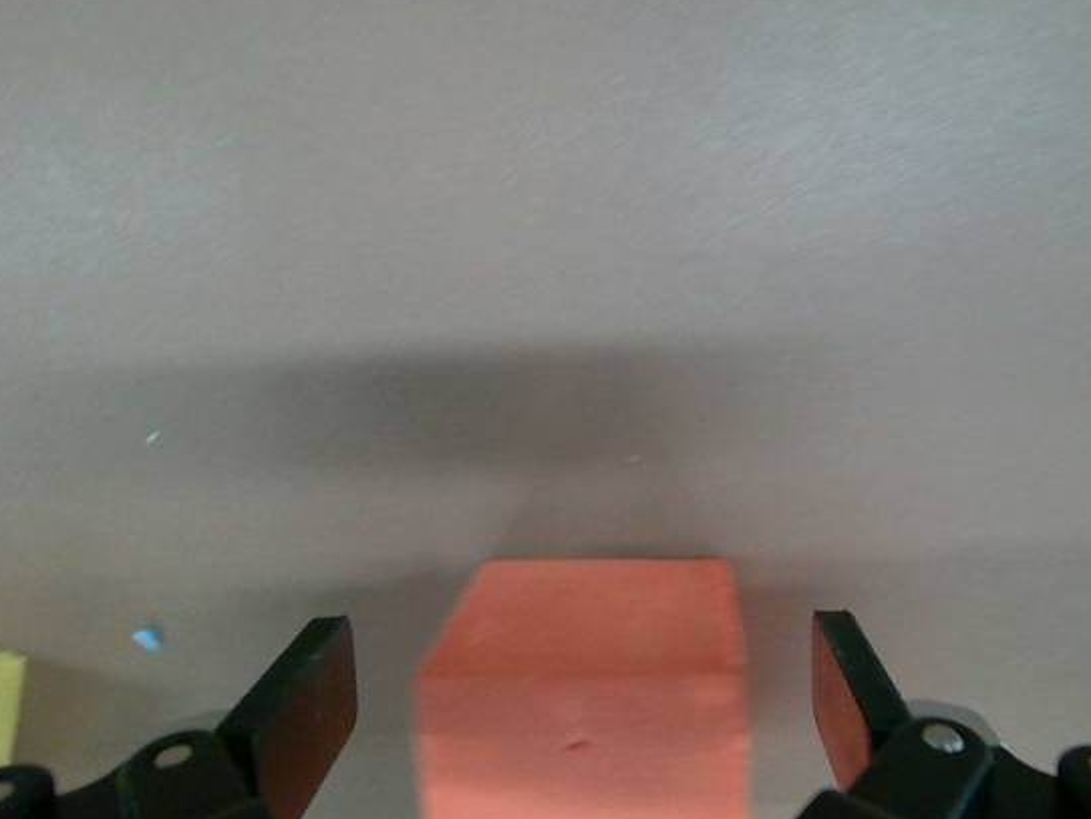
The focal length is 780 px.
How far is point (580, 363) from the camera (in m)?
0.19
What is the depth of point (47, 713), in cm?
21.1
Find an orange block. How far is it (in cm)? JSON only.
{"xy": [580, 705], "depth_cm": 14.3}
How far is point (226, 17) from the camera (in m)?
0.19
